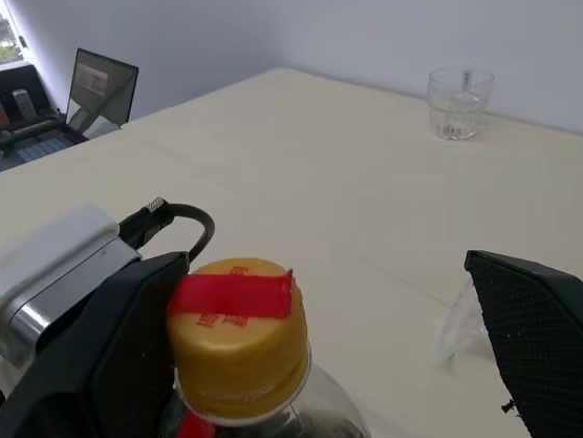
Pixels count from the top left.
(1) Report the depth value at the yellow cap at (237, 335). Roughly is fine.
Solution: 0.07 meters
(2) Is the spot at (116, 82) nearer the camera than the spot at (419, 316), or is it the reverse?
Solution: the spot at (419, 316)
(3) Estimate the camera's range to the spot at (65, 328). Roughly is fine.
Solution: 0.11 meters
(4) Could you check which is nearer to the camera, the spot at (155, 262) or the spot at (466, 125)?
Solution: the spot at (155, 262)
